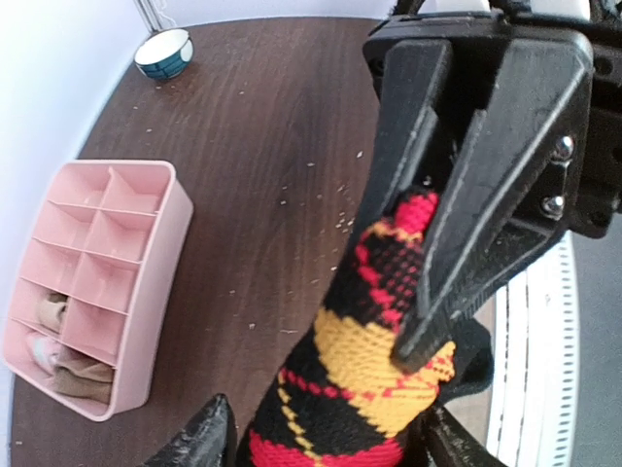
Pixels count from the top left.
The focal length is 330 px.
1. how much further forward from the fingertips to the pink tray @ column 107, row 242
11.0 inches
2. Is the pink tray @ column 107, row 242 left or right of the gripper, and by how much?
left: 11.4 inches
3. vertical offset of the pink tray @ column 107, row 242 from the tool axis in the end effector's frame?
down: 2.7 inches
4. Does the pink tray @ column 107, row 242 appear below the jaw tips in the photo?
no
